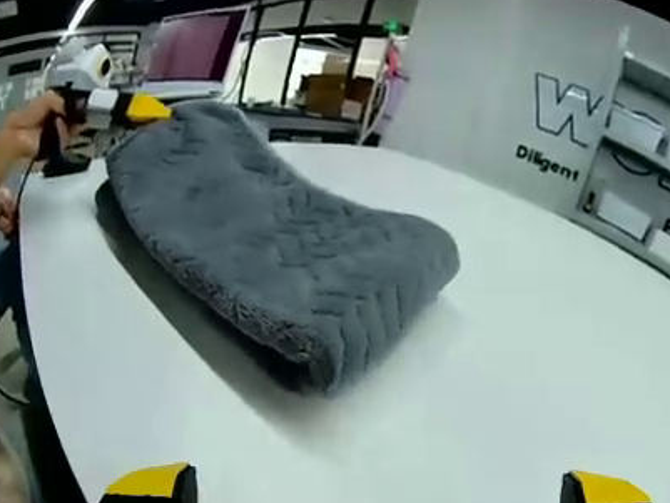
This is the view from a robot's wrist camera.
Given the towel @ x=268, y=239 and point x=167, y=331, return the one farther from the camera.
The towel @ x=268, y=239.

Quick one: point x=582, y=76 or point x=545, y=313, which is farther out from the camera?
Point x=582, y=76.

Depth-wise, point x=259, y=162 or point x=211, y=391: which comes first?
Point x=211, y=391.

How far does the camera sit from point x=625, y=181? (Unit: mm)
Approx. 1876 mm.

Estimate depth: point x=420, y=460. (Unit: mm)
Approx. 136 mm.

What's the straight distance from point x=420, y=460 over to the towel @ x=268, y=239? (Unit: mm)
Approx. 167 mm.

